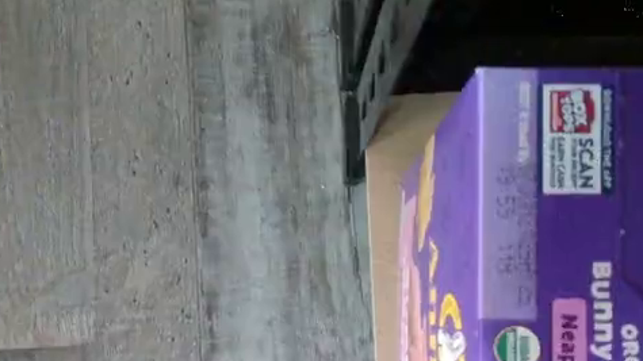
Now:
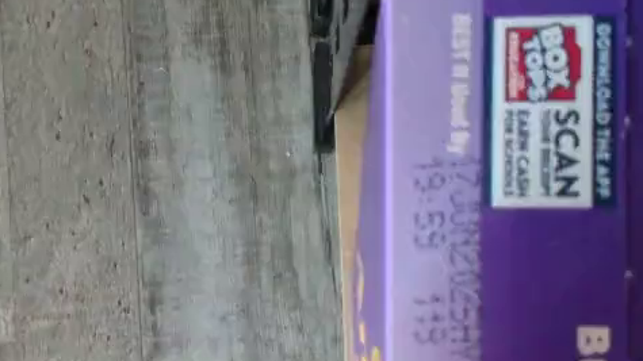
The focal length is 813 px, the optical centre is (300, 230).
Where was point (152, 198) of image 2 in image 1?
[210, 222]
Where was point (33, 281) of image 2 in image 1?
[111, 292]
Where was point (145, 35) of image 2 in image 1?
[206, 90]
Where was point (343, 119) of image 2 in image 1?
[373, 154]
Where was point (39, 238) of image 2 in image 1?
[117, 256]
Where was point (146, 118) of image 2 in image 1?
[206, 157]
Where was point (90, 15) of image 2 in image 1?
[162, 74]
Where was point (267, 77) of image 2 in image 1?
[305, 124]
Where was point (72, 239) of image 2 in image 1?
[144, 257]
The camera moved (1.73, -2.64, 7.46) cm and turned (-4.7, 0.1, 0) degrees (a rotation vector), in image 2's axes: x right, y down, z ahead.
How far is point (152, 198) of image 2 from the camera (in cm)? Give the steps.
Same point in image 1: (210, 222)
Lens distortion: small
Corrected for the turn = (210, 222) rotated by (4.7, -0.1, 0) degrees = (208, 155)
Parallax in x = 208 - 152 = 56 px
Pixels from centre = 208 - 300 = -92 px
Depth = (focal length * move right - pixels from centre * move ahead) / parallax = (813 * 1.73 - (-92) * 7.46) / 56 = (1406.49 - (-686.32)) / 56 = 2092.81 / 56 = 37.4 cm
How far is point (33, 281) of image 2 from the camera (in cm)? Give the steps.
Same point in image 1: (111, 292)
Lens distortion: small
Corrected for the turn = (111, 292) rotated by (4.7, -0.1, 0) degrees = (110, 225)
Parallax in x = 110 - 33 = 77 px
Pixels from centre = 110 - 300 = -190 px
Depth = (focal length * move right - pixels from centre * move ahead) / parallax = (813 * 1.73 - (-190) * 7.46) / 77 = (1406.49 - (-1417.4)) / 77 = 2823.89 / 77 = 36.7 cm
